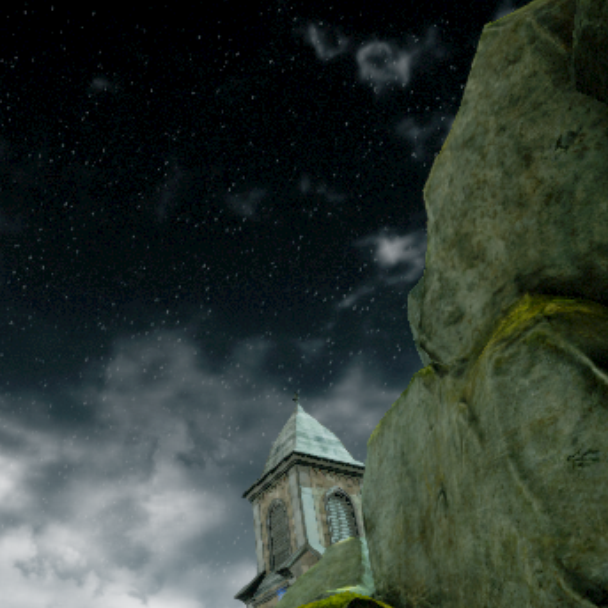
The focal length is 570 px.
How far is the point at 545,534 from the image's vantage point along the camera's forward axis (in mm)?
3308

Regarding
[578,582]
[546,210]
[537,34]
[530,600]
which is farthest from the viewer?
[537,34]

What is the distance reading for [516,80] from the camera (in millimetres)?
5696

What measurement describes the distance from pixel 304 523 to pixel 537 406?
25.9 m

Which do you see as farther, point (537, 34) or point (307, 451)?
point (307, 451)

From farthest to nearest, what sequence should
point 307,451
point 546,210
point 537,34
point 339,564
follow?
point 307,451 → point 339,564 → point 537,34 → point 546,210

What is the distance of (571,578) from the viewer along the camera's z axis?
3003 millimetres

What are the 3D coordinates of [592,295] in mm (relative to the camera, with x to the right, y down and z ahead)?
(1974, -4, 4477)

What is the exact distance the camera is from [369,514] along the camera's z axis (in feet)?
21.9

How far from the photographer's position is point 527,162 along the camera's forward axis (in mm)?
5268

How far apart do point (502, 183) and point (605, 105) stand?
875mm

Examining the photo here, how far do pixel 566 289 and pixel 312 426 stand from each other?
99.7ft

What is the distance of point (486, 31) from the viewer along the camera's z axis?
20.4 ft

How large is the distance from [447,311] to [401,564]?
8.03ft

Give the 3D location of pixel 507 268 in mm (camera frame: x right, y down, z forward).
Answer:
(1610, -230, 5133)

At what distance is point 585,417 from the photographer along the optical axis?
3.45 metres

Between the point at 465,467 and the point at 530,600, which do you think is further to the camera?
the point at 465,467

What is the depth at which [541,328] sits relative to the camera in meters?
4.02

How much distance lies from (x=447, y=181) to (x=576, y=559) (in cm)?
409

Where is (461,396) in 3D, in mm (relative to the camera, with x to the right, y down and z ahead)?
(1235, 793, 4845)

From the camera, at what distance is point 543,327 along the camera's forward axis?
4030 mm

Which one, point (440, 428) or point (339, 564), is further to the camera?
point (339, 564)

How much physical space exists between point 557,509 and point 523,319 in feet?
4.77
